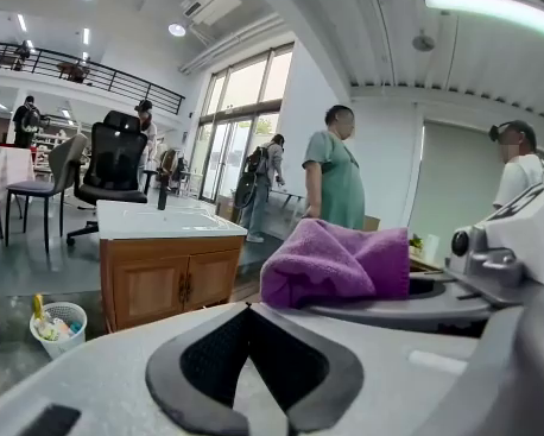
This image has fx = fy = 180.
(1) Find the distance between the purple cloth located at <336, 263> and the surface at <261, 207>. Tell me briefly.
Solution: Around 213.6 cm.
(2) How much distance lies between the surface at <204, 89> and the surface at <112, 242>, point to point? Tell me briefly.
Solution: 620.9 cm or so.
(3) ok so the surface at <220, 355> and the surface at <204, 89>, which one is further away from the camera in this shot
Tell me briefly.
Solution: The surface at <204, 89> is farther.
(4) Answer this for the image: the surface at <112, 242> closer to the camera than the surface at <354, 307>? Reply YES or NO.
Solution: NO
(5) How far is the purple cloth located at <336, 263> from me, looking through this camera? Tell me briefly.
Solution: Around 9.4 cm.
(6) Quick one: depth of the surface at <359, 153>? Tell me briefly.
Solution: Estimated at 244.6 cm.
